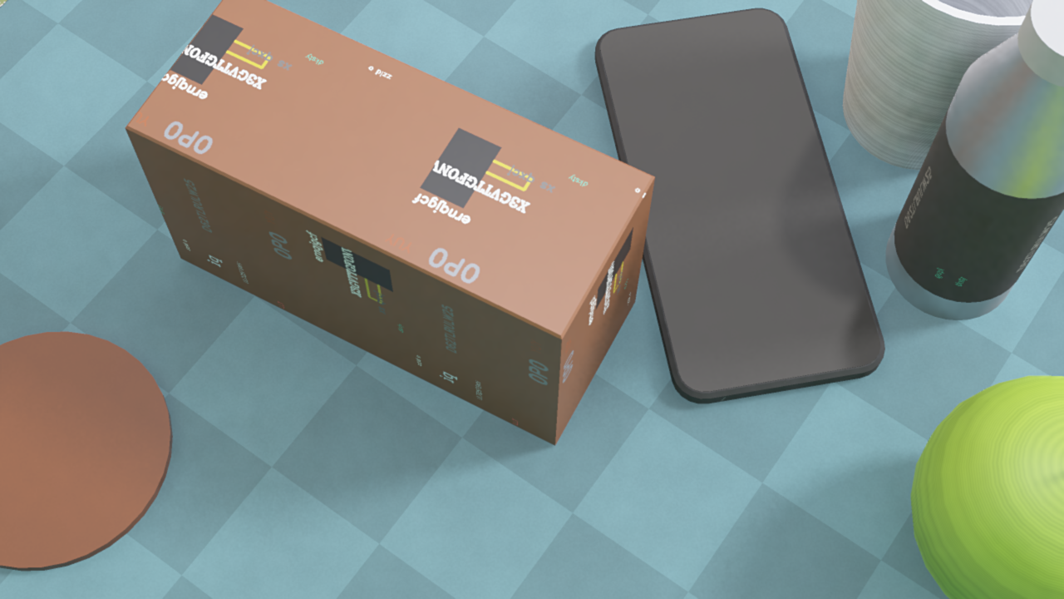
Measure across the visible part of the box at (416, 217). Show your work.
Real span ≈ 17.7 cm
Opposite edges: (156, 87), (624, 321)
Apparent span = sqrt((624 - 156)^2 + (321 - 87)^2) = 523 px
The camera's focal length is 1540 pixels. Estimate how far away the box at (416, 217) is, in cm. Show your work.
Distance = focal length * real span / apparent span = 1540 * 17.7 / 523 = 52.1 cm
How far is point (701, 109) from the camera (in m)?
0.590
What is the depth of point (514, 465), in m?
0.535
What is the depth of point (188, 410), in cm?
54.3
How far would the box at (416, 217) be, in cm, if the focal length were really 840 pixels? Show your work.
Distance = focal length * real span / apparent span = 840 * 17.7 / 523 = 28.4 cm
